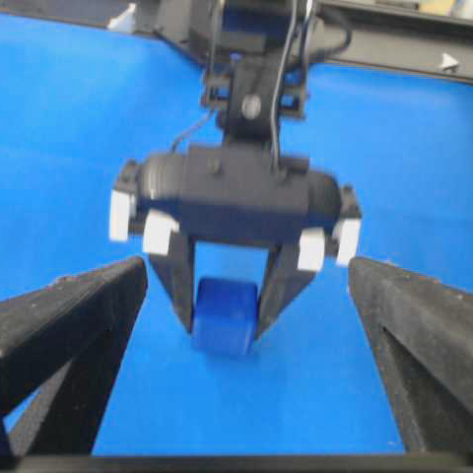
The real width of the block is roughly 1.5 inches.
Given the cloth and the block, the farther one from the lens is the cloth.
